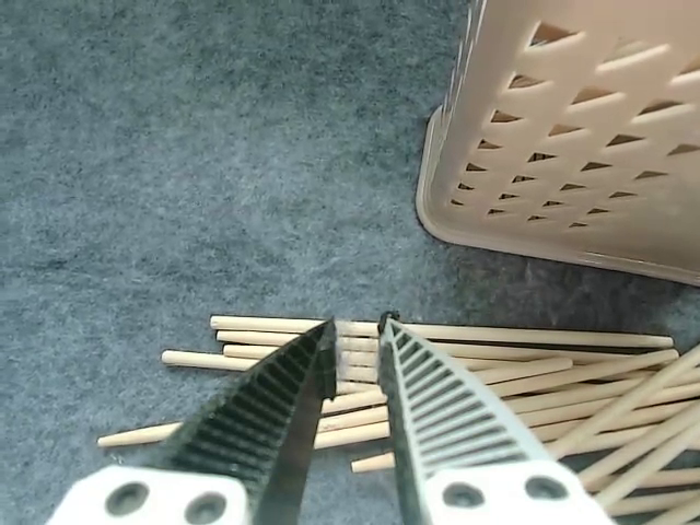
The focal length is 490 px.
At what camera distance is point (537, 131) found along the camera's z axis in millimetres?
135

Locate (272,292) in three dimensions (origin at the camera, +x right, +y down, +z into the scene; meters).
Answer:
(-0.034, 0.014, 0.217)

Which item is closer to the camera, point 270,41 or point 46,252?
point 46,252

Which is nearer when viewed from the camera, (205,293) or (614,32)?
(614,32)

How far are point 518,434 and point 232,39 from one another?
0.240m

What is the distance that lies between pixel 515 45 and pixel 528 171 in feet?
0.179

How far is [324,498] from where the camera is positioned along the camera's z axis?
0.633 ft

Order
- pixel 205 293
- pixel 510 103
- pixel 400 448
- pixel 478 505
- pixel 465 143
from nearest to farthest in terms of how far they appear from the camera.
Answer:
pixel 478 505, pixel 400 448, pixel 510 103, pixel 465 143, pixel 205 293

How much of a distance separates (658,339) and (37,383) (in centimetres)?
25.8

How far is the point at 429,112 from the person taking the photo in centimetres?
24.4

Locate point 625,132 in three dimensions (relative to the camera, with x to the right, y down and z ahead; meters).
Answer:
(0.071, -0.033, 0.127)

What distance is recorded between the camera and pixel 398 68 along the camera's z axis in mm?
251

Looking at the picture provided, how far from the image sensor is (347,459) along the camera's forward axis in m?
0.197

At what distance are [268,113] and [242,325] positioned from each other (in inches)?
4.20

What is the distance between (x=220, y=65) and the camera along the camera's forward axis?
0.827ft

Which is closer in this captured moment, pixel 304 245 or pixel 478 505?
pixel 478 505

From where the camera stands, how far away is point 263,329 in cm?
20.7

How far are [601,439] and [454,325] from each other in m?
0.069

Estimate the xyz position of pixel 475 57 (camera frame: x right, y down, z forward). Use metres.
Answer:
(0.031, -0.050, 0.122)

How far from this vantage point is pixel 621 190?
0.157 metres

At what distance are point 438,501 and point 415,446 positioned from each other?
15mm

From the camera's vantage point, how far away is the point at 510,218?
19.4 cm

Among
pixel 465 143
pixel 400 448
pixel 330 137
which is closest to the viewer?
pixel 400 448
